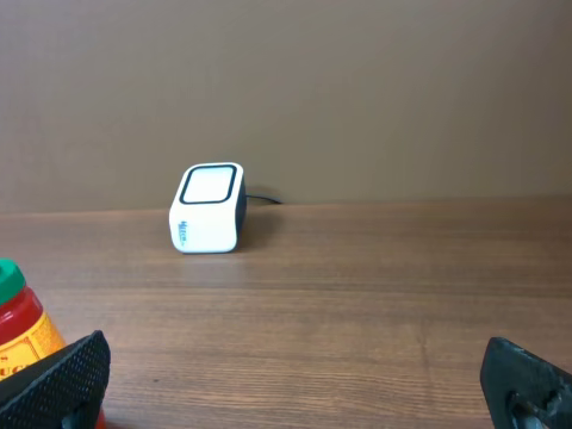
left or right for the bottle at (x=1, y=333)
left
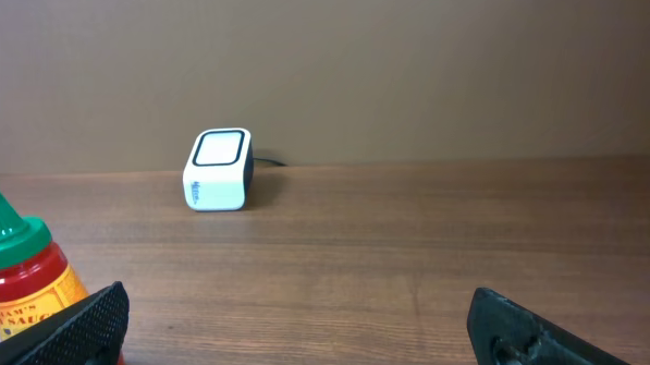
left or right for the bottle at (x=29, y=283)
left
